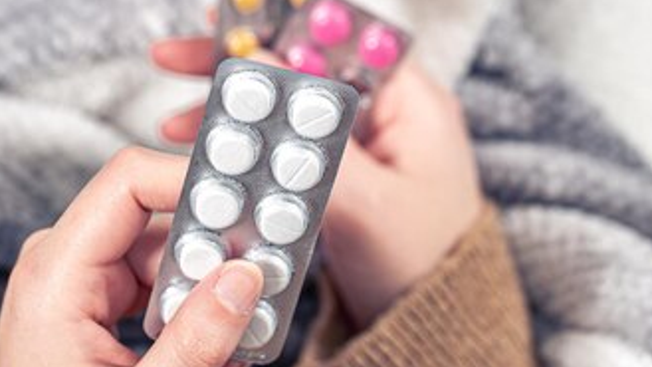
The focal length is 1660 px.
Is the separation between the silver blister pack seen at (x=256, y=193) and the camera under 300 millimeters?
no
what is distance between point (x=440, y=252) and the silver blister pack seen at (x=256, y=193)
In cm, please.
19.7 centimeters
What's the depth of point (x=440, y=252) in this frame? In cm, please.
70.6 centimeters
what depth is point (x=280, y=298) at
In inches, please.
21.2 inches
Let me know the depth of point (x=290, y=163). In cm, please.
51.7 centimeters
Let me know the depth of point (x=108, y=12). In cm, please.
77.1 centimeters
